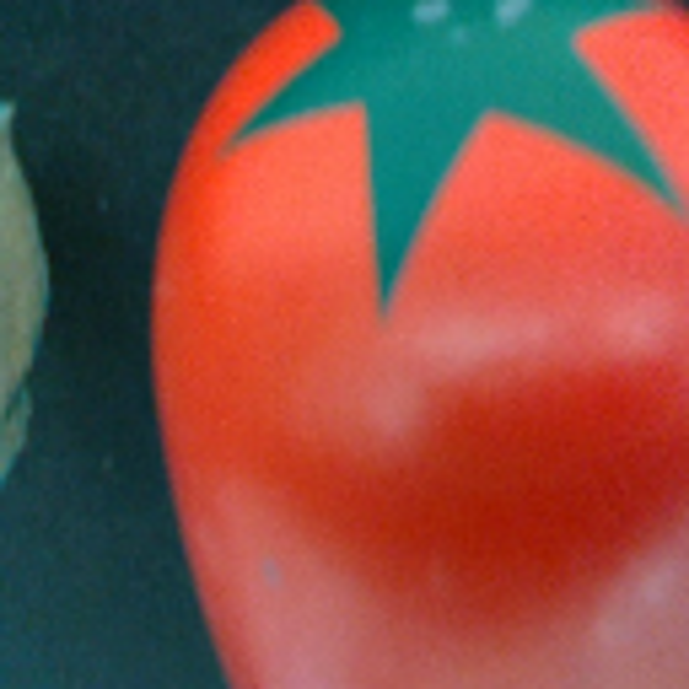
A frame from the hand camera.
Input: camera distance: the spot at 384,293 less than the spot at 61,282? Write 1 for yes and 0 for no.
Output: 1
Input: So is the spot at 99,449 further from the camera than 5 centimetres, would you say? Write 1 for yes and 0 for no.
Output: 1
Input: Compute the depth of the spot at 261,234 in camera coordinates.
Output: 4.3 centimetres
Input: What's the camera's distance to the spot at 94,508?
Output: 8.9 centimetres
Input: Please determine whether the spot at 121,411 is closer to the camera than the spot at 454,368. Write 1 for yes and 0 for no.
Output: 0
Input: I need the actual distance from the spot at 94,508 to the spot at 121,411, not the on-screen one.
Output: 1.3 centimetres
